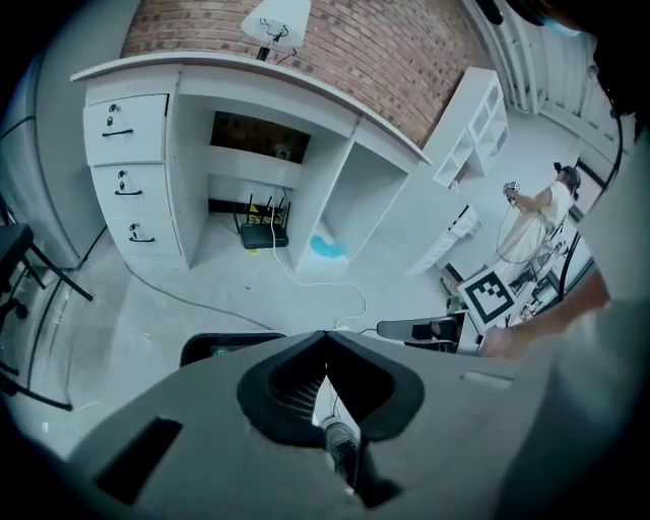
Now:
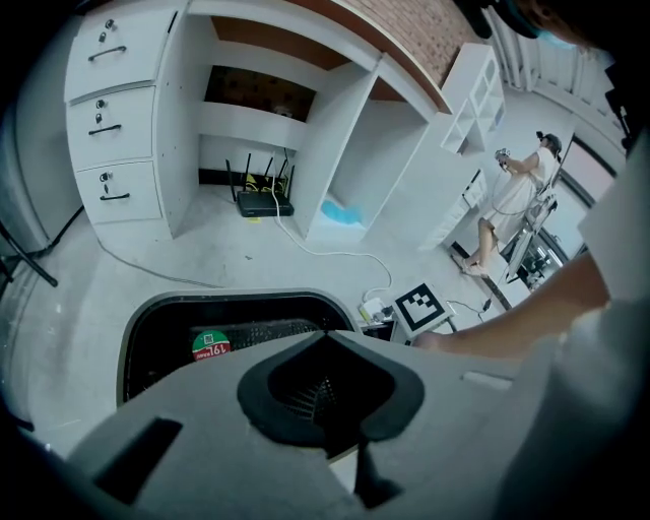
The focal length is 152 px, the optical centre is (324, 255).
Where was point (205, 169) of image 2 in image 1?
[214, 199]
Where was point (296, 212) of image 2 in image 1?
[290, 244]
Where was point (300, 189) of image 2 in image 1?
[294, 224]
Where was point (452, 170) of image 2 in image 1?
[439, 205]
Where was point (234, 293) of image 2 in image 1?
[236, 332]
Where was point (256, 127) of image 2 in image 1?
[257, 169]
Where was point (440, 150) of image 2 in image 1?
[429, 186]
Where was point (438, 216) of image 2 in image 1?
[424, 247]
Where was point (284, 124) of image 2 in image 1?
[282, 166]
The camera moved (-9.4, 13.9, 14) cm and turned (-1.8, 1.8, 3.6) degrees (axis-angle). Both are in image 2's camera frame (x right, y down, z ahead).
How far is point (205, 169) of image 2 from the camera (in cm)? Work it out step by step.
Match in image 1: (214, 199)
Lens distortion: too large to triangulate
Estimated depth ≈ 64.6 cm
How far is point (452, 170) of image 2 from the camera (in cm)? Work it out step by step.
Match in image 1: (439, 205)
Lens distortion: too large to triangulate
Estimated depth ≈ 80.9 cm
